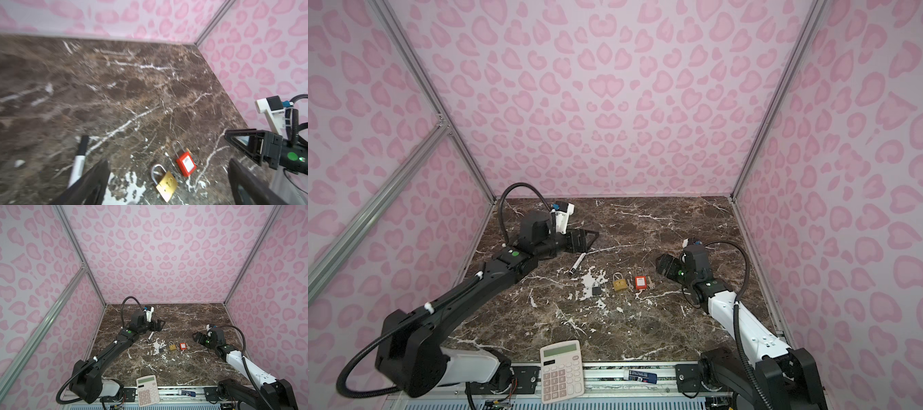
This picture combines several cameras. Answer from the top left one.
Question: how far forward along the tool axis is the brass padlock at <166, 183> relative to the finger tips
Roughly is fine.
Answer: about 0.11 meters

